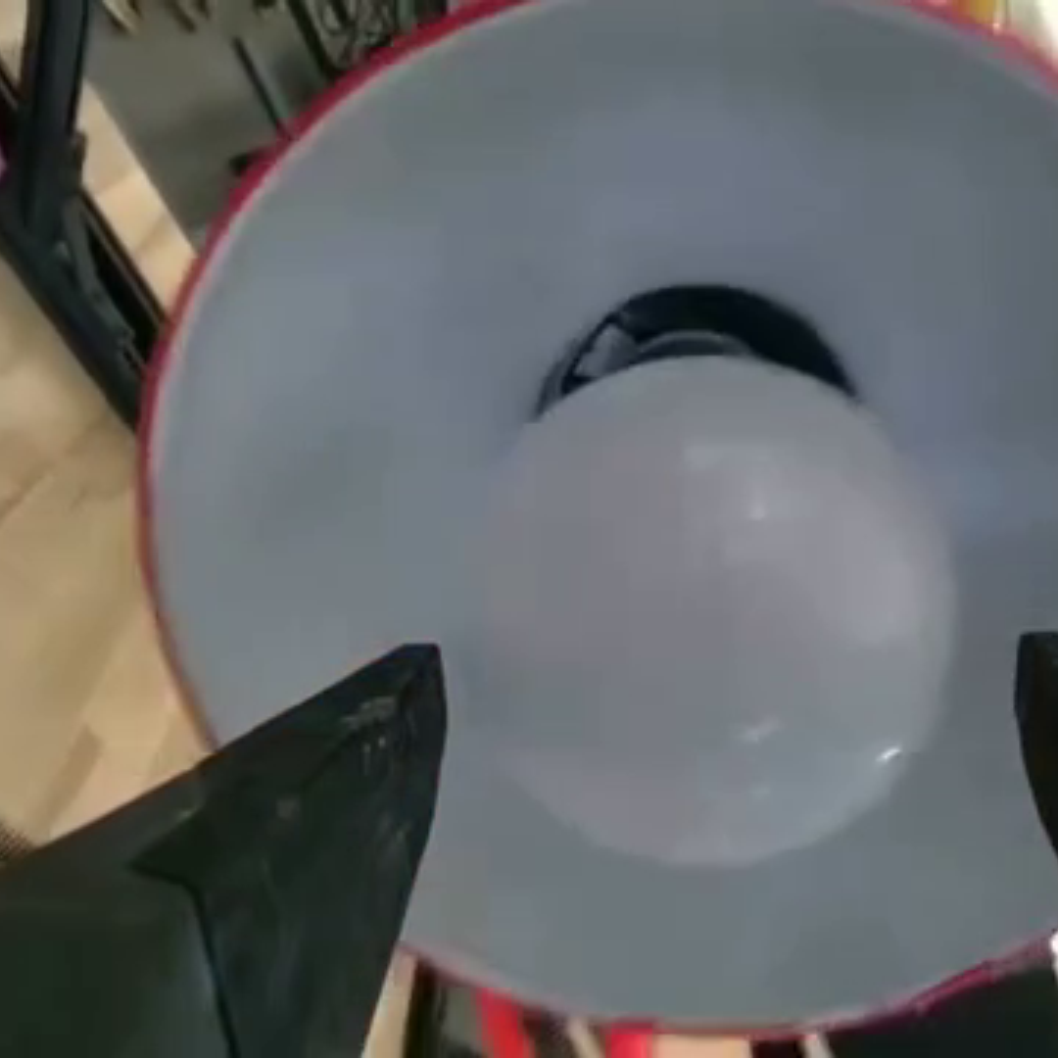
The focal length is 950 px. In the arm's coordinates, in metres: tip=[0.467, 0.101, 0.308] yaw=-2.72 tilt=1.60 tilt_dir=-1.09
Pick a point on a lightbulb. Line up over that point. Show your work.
Lightbulb: pixel (700, 636)
Spot straight below the gripper: left of the picture
Error right in the picture ≈ 0.005 m
Error up in the picture ≈ 0.028 m
Picture right, in the arm's axes = (cos(yaw), sin(yaw)) = (cos(-2.72), sin(-2.72)) = (-0.912, -0.409)
Picture up, in the arm's axes = (-sin(yaw), cos(yaw)) = (0.409, -0.912)
Move = error right × picture right + error up × picture up = 0.005 × (-0.912, -0.409) + 0.028 × (0.409, -0.912) = (0.007, -0.028) m
Goal = tip + move = (0.467, 0.101) + (0.007, -0.028) = (0.474, 0.073) m
Length of the move = √(0.007² + (-0.028)²) = 0.029 m
Lined up before the move (within 0.02 m)? 0.029 ≥ 0.02, so no
